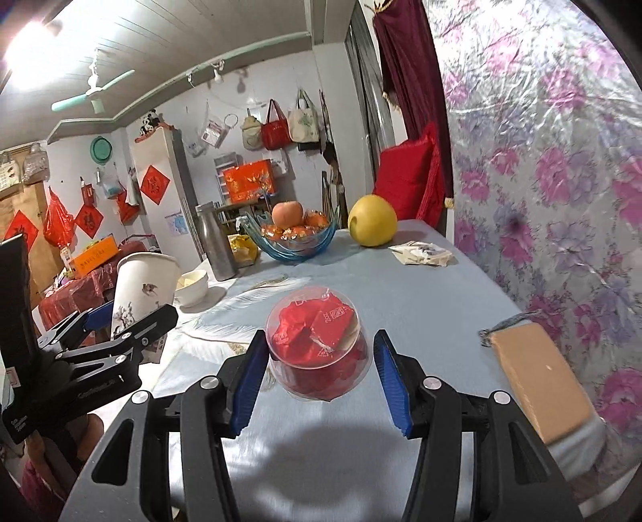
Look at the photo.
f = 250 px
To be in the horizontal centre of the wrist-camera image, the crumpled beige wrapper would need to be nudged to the left.
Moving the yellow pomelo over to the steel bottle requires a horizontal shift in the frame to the left.
